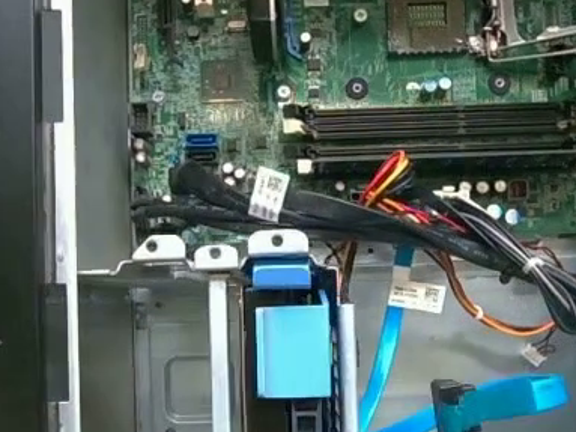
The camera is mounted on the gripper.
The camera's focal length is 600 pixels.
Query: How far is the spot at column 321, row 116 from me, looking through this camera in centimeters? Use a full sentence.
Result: Seen from the camera, the spot at column 321, row 116 lies at a depth of 32 centimeters.
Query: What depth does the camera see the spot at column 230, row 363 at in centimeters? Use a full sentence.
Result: The spot at column 230, row 363 appears at a camera distance of 17 centimeters.
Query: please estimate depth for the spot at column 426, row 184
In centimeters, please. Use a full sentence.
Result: Looking through the camera, the spot at column 426, row 184 is about 31 centimeters away.
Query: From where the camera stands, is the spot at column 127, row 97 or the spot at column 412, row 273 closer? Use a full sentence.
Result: Between the spot at column 127, row 97 and the spot at column 412, row 273, the one that comes first in depth is the spot at column 412, row 273.
